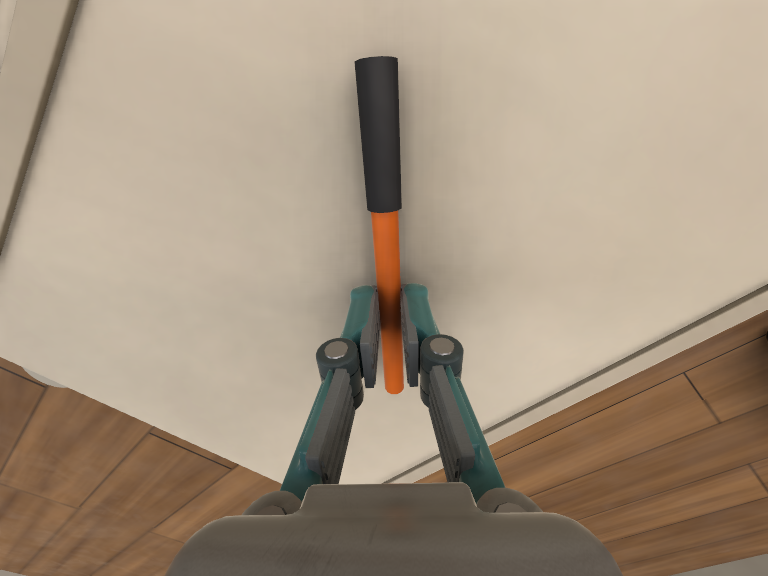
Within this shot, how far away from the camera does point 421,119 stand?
12.0 cm

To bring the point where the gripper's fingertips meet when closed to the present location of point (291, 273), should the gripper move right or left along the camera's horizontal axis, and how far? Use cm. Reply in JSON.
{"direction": "left", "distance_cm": 5.4}

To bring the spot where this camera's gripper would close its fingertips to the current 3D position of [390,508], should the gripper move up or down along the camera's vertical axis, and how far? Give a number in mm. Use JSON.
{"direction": "down", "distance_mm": 24}

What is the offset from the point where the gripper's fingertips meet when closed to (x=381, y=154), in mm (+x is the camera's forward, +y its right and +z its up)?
(-30, -4, 65)

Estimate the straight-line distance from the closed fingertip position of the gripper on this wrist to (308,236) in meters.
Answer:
0.06

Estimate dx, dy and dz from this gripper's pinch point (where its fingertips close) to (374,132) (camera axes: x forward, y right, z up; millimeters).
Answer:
(-34, -6, 71)

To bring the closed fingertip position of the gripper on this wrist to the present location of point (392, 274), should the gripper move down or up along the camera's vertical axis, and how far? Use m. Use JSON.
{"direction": "up", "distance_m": 0.022}

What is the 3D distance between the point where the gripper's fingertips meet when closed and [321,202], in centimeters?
6.6

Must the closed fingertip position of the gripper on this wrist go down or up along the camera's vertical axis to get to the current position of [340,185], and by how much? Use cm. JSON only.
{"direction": "up", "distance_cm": 6.4}

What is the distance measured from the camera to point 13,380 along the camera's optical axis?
0.24 m

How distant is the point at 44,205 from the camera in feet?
0.47

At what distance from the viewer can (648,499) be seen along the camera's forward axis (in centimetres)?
32.6

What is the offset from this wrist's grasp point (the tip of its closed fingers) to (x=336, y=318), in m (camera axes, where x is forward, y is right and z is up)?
(0.038, -0.032, -0.003)

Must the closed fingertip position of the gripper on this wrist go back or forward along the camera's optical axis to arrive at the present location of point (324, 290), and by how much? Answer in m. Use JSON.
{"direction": "forward", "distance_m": 0.028}

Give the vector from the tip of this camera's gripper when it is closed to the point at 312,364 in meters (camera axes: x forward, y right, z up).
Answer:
(0.057, -0.051, -0.036)

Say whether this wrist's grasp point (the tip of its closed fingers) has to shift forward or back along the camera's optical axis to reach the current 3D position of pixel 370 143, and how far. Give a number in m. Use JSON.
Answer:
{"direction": "back", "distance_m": 0.031}

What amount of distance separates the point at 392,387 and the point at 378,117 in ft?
0.45

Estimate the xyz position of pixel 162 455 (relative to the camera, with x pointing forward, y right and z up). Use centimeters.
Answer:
(29.8, -23.1, -17.5)
